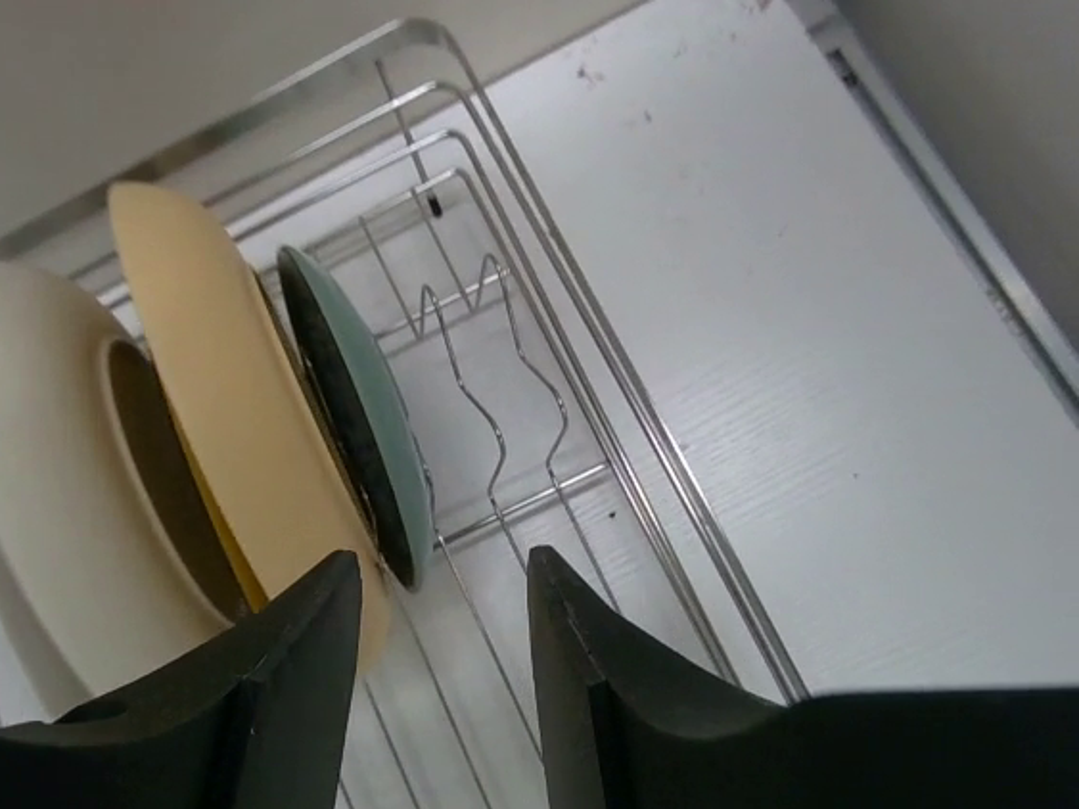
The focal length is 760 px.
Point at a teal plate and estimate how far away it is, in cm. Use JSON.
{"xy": [355, 411], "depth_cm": 24.4}
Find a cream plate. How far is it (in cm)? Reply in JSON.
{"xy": [35, 462], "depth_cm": 20.5}
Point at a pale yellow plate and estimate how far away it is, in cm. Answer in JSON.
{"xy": [227, 424], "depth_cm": 19.8}
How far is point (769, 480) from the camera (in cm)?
35.9
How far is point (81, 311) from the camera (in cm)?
24.6
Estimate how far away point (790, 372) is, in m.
0.365
